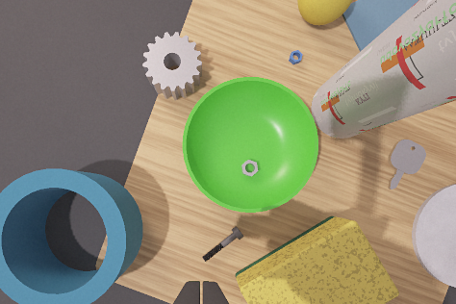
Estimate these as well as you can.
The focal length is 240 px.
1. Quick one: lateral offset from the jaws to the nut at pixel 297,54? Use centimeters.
I'd say 8.4 cm to the right.
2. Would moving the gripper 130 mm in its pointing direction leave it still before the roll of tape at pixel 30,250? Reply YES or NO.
NO
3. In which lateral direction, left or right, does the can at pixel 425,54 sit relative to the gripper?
From what I can see, right.
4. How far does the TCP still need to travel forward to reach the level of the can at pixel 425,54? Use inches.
Approx. 2.5 in.
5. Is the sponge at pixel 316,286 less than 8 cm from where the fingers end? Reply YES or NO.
NO
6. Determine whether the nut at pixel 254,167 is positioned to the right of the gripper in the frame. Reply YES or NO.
YES
